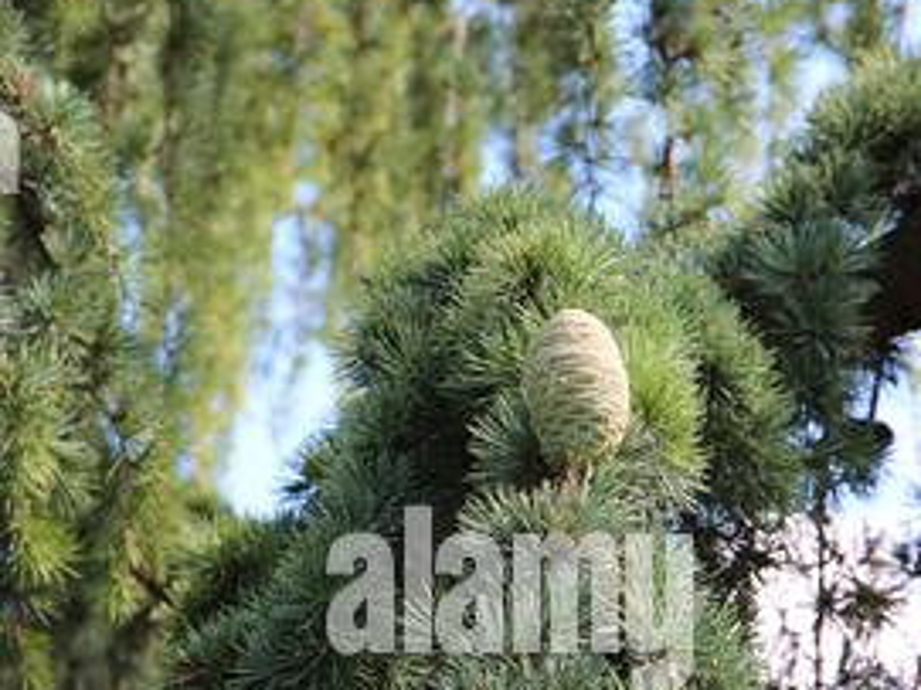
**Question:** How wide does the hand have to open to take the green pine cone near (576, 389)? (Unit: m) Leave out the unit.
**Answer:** 0.05

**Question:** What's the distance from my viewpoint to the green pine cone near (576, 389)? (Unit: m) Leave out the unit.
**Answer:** 1.92

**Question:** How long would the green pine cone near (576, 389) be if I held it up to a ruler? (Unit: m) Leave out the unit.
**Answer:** 0.07

